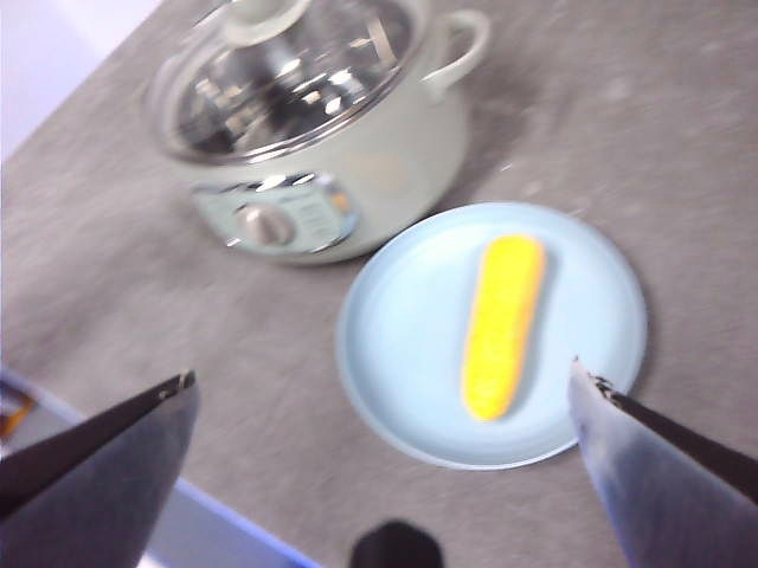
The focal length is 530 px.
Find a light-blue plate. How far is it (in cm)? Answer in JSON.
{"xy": [404, 320], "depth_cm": 40.0}
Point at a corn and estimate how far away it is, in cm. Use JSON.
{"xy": [512, 271], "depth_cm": 35.1}
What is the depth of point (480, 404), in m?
0.323
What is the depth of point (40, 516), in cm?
6.9
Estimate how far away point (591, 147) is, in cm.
43.9
